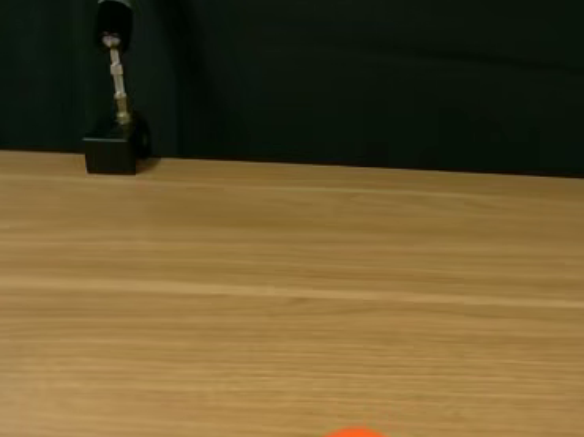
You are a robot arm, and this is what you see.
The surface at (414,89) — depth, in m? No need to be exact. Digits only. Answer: 0.67
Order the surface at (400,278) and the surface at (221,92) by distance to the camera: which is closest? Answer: surface at (400,278)
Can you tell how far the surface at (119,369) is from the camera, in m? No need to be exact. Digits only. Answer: 0.35
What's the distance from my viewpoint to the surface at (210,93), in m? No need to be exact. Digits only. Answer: 0.70
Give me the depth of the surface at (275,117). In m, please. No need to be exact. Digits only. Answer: 0.70
